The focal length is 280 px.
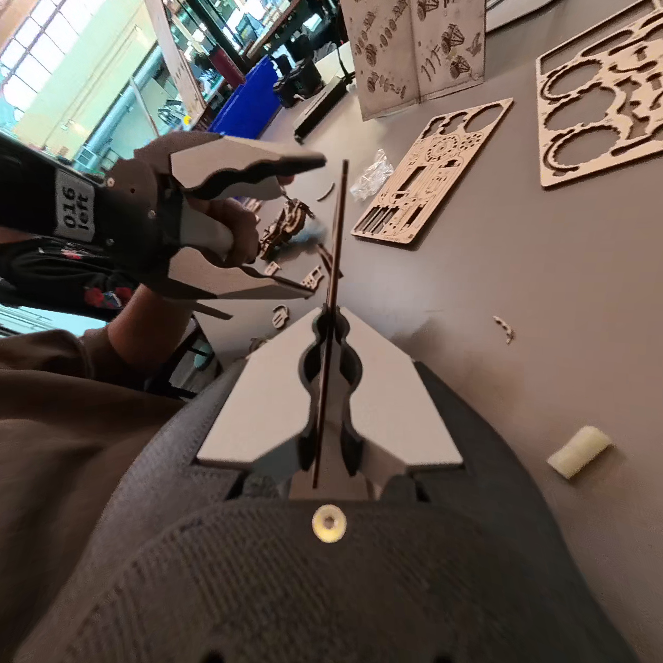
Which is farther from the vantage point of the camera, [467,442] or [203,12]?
[203,12]

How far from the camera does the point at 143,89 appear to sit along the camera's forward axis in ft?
15.559

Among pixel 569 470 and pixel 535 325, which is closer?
pixel 569 470

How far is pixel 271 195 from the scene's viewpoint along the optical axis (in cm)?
21.2

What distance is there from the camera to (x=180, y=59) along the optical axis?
1.044 m

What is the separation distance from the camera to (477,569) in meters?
0.045

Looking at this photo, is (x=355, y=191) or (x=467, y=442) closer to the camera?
(x=467, y=442)

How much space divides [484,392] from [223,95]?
4.812 m

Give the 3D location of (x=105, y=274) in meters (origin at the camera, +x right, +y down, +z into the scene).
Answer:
(-0.927, -0.236, 1.141)

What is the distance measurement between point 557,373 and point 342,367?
0.395ft

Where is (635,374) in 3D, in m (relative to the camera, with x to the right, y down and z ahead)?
(0.140, 0.020, 0.128)

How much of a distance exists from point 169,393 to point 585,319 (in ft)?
2.280

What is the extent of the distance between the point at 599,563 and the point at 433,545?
0.407 feet

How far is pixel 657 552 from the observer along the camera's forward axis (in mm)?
104

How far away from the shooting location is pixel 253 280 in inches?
6.83

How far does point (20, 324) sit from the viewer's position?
3.646 metres

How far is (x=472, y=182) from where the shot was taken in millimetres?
243
